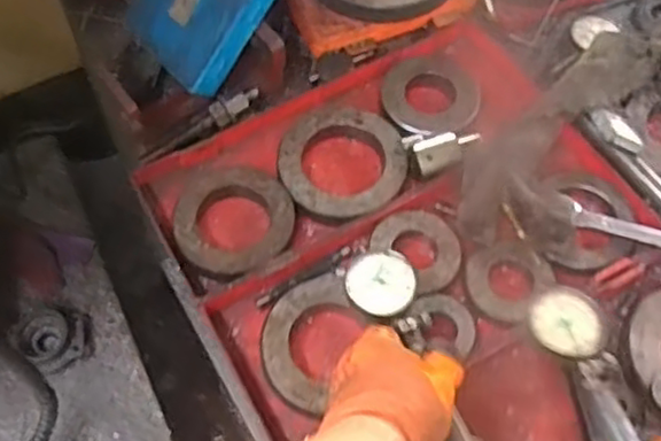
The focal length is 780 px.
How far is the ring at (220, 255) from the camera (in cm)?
70.6
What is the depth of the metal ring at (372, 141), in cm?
73.0
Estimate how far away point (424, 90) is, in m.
0.761
